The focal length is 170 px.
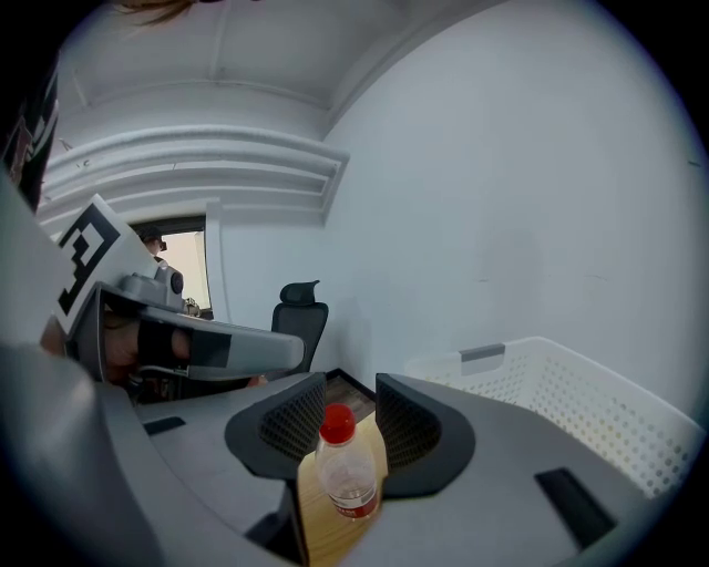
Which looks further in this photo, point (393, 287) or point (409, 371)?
point (393, 287)

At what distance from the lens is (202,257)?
1.136 m

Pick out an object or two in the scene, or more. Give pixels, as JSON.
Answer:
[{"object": "red-capped plastic bottle", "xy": [346, 470]}]

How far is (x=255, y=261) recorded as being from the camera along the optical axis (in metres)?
1.196

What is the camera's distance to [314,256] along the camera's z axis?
57.88 inches

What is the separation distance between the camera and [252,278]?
1.188m

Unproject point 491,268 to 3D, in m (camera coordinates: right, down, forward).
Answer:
(0.538, -0.091, 0.540)

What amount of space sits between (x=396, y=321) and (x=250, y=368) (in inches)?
37.95

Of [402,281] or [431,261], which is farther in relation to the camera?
[402,281]

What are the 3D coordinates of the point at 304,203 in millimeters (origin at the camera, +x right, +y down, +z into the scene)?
(-442, -806, 1388)

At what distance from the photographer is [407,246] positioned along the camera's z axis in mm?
844

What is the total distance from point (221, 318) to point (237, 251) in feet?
1.683

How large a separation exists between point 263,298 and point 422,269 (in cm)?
116.3

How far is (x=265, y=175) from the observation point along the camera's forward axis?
3.707 ft

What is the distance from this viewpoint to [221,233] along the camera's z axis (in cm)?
102.9

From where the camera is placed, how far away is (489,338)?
573 mm

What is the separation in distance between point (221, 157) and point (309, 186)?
0.792m
